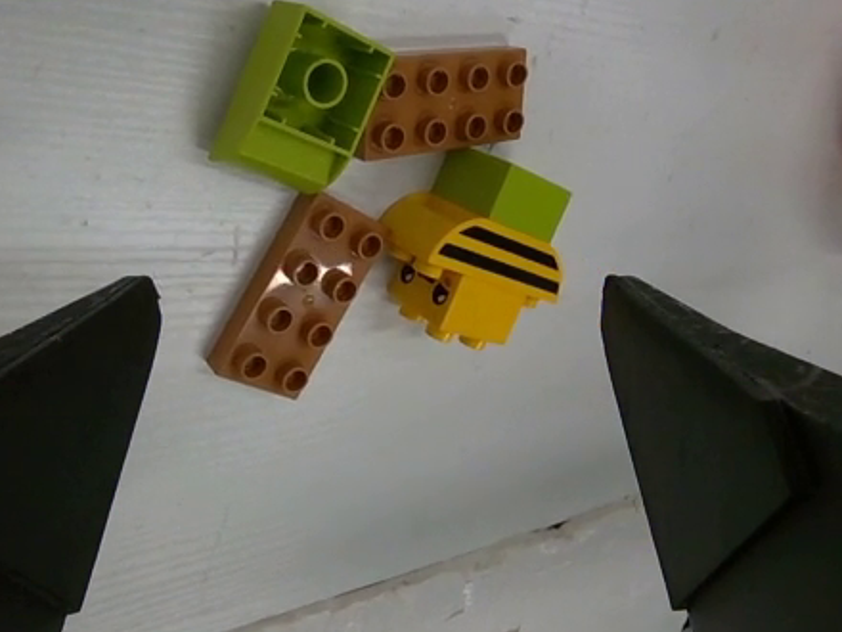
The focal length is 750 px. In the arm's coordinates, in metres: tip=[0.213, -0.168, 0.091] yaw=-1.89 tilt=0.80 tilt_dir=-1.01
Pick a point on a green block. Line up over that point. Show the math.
Green block: at (307, 94)
Spot straight below the gripper: (222, 196)
Gap right in the picture ≈ 0.017 m
Gap up in the picture ≈ 0.030 m
Picture right, in the arm's axes = (cos(yaw), sin(yaw)) = (cos(-1.89), sin(-1.89)) = (-0.314, -0.949)
Picture up, in the arm's axes = (-sin(yaw), cos(yaw)) = (0.949, -0.314)
Move = gap right × picture right + gap up × picture up = 0.017 × (-0.314, -0.949) + 0.030 × (0.949, -0.314) = (0.023, -0.026) m
Goal = tip + move = (0.213, -0.168) + (0.023, -0.026) = (0.236, -0.194) m
Distance to move = √(0.023² + (-0.026)²) = 0.035 m
Lined up to begin with (within 0.02 m)? 0.035 ≥ 0.02, so no
